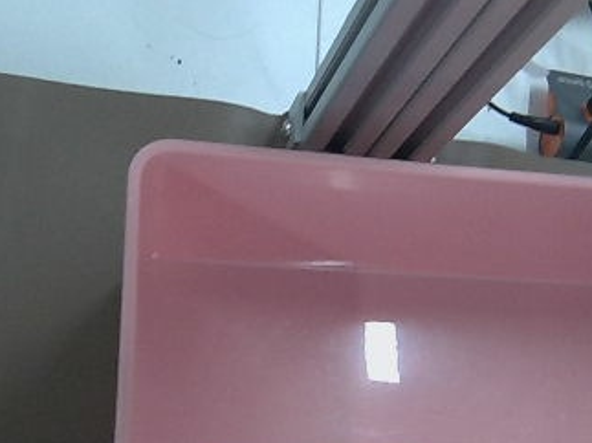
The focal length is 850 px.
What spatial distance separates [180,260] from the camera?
1.248 feet

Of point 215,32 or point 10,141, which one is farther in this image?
point 215,32

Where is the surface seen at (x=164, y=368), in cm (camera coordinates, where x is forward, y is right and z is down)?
(36.3, -5.7, 6.4)

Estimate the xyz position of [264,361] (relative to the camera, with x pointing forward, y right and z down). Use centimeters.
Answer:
(37.5, -1.4, 6.2)

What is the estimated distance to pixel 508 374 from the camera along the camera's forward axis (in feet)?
1.325

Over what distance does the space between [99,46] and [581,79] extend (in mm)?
318

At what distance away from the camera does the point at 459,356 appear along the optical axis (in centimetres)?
40.1

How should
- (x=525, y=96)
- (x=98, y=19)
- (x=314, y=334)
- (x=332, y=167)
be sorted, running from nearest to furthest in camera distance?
(x=332, y=167) < (x=314, y=334) < (x=98, y=19) < (x=525, y=96)

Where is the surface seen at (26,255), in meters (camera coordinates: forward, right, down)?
(0.365, -0.117, 0.015)

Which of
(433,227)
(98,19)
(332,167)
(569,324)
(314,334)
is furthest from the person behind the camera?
(98,19)

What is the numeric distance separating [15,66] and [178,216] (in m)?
0.226

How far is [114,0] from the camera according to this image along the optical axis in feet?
1.783

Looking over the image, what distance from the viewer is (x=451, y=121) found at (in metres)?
0.363

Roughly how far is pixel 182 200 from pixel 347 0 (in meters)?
0.305

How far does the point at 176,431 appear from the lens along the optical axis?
1.165ft

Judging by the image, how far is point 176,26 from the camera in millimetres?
548

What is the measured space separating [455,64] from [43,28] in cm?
30.1

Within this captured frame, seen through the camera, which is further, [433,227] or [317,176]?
[433,227]

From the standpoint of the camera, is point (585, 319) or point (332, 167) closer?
point (332, 167)

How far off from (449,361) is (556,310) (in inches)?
2.53

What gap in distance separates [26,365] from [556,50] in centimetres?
43.9

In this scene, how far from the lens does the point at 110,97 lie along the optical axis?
1.316 ft

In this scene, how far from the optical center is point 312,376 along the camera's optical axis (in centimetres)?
37.9
